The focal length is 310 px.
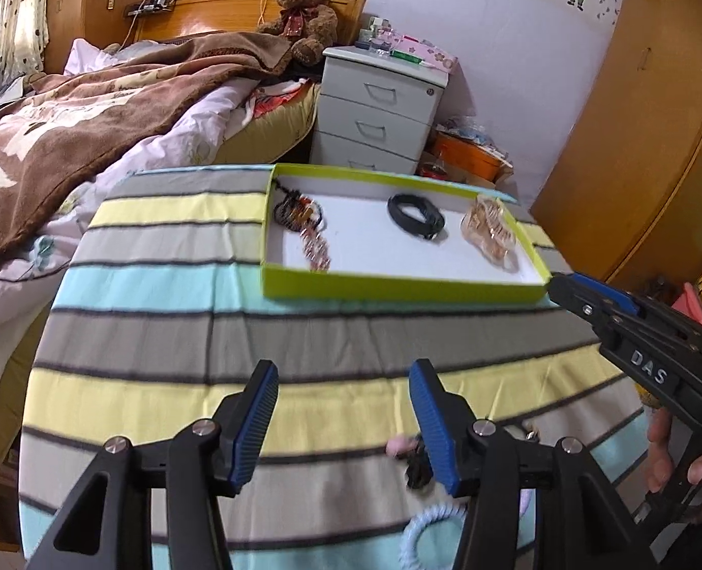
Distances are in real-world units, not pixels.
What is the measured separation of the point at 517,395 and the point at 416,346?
3.71 inches

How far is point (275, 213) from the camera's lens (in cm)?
27.4

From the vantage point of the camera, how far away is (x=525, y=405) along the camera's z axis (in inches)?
8.10

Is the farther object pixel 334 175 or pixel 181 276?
pixel 334 175

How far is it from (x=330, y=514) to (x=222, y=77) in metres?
0.854

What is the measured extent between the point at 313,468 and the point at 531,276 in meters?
0.280

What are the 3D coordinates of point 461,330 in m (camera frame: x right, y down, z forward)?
(0.090, 0.037, 0.243)

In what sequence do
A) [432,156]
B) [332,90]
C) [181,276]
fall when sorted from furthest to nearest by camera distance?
[432,156]
[332,90]
[181,276]

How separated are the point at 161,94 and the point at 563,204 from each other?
139.3cm

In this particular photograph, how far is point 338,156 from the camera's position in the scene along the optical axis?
3.380 feet

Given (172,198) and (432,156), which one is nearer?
(172,198)

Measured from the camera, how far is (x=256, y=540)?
0.118 m

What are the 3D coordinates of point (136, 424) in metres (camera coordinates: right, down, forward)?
(-0.126, 0.083, 0.140)

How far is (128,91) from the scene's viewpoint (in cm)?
65.4

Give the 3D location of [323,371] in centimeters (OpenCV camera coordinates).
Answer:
(-1.8, 5.6, 19.6)

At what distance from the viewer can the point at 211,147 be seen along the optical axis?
53.7cm

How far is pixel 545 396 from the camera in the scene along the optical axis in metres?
0.215

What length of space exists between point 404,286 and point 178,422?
0.588 ft

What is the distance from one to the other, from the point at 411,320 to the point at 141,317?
0.668ft

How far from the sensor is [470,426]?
0.077 meters

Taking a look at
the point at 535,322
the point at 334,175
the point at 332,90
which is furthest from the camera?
the point at 332,90

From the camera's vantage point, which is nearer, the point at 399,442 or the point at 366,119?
the point at 399,442

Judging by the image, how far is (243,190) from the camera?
303 millimetres
